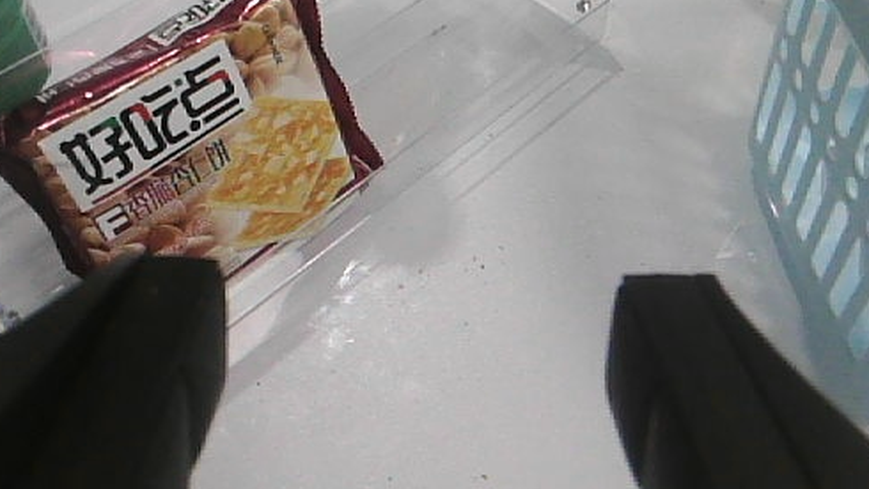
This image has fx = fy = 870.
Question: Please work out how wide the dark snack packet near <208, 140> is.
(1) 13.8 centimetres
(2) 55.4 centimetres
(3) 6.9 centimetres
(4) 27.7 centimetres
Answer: 1

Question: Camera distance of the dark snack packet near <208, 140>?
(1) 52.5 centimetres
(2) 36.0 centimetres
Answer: 2

